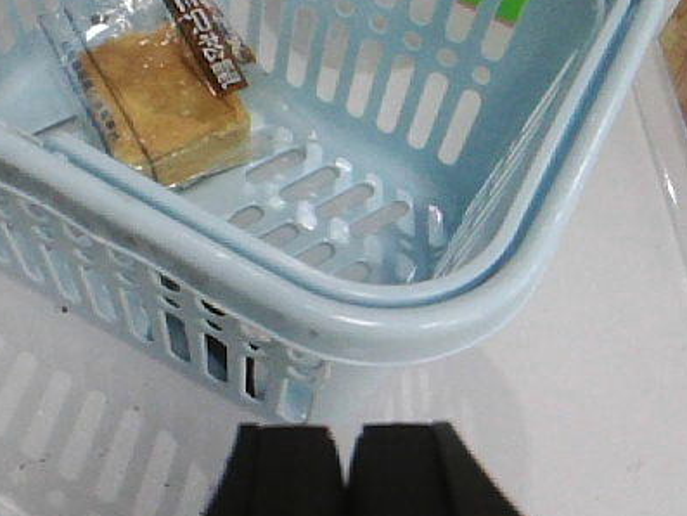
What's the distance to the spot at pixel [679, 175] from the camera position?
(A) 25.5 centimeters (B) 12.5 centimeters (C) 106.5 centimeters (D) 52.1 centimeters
D
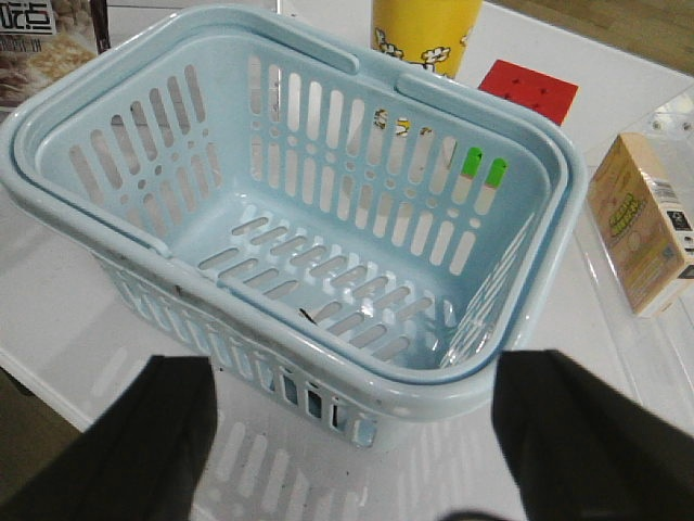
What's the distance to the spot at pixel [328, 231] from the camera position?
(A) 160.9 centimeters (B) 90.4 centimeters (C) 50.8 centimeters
C
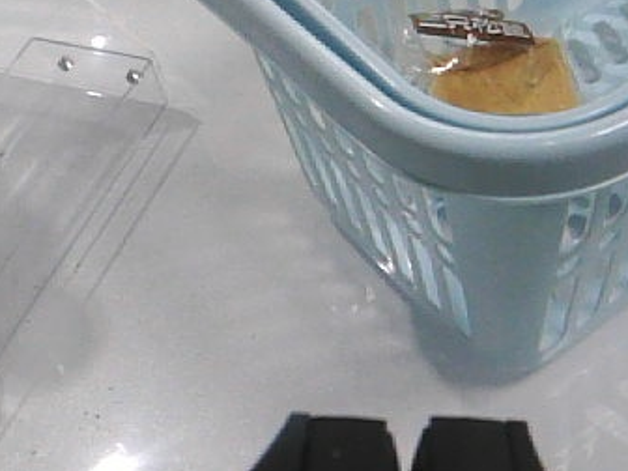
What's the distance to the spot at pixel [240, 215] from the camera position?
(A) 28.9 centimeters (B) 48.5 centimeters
B
